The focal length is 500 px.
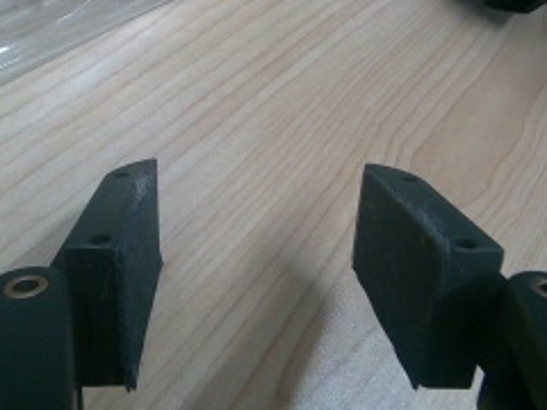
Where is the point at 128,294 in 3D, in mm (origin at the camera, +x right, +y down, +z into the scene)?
(-21, 13, 71)

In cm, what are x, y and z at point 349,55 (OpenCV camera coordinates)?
(2.4, -4.9, 16.3)

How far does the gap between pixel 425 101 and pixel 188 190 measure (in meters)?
0.087

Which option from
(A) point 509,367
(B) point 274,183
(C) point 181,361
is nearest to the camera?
(A) point 509,367

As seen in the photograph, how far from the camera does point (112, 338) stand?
0.069 metres

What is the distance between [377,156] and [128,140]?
70mm

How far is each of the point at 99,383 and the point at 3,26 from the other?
0.104m

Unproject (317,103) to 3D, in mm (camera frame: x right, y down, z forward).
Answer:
(13, -30, 148)

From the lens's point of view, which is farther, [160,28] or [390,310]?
[160,28]

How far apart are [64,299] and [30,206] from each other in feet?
0.171

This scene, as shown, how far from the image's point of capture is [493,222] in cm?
14.6

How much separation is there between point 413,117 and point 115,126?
91mm

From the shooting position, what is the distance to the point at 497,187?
154mm

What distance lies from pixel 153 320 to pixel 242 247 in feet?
0.089

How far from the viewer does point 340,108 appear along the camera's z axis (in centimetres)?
14.9

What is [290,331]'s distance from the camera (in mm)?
110

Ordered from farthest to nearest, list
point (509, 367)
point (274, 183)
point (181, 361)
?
point (274, 183) > point (181, 361) > point (509, 367)

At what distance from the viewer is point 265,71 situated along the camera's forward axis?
14.7 cm

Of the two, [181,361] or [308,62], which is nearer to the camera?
[181,361]

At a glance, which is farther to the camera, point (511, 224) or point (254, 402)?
point (511, 224)

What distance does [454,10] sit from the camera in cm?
19.6

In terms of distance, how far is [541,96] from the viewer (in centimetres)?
18.4

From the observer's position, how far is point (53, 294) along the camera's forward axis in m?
0.061
